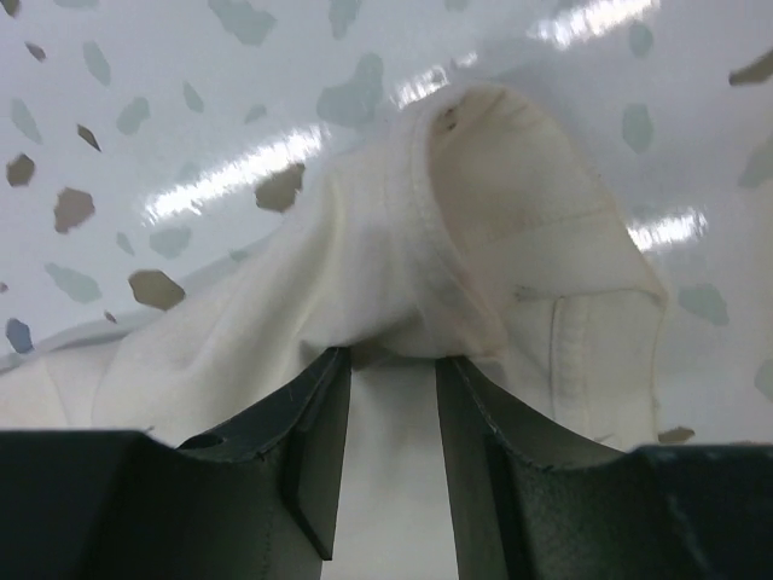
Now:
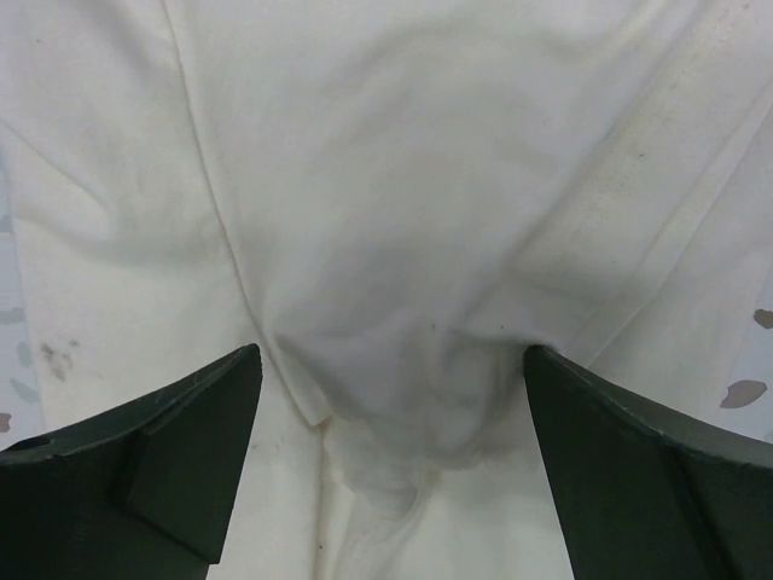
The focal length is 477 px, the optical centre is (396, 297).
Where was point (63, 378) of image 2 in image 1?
out of view
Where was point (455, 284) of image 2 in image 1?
out of view
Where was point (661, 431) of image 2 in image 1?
on the gripper
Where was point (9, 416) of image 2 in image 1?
out of view
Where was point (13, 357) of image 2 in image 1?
out of view
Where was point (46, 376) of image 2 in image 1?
out of view
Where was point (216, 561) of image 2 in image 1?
on the gripper
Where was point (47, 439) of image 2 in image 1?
on the gripper
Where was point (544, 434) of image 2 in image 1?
on the gripper
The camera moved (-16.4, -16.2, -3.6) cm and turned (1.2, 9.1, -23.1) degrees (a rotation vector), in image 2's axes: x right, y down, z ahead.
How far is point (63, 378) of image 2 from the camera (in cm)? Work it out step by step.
In image 1: out of view, so can't triangulate
Estimated depth ≈ 19.5 cm
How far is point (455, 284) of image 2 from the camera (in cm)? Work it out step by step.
In image 1: out of view, so can't triangulate
Estimated depth ≈ 14.5 cm
